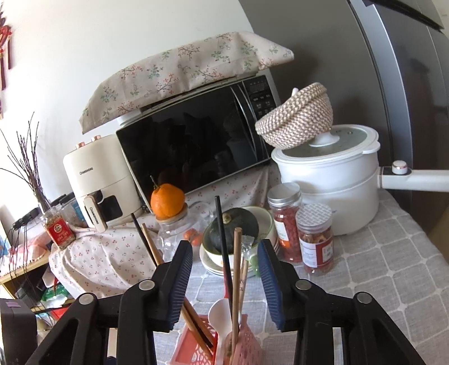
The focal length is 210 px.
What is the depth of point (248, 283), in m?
0.359
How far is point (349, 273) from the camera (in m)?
0.286
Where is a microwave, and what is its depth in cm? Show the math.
Position in the image: (198, 137)
Opposite edges: (187, 92), (220, 179)
Size in the image = sqrt((220 - 187)^2 + (179 - 92)^2) = 93 px
Physical size: about 26.3 cm
Depth = focal length * physical size / size in the image = 210 * 26.3 / 93 = 59.4 cm
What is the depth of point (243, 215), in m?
0.395
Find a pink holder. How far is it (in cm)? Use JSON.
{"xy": [187, 351], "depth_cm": 18.3}
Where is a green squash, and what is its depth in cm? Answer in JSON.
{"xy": [236, 217], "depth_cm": 39.2}
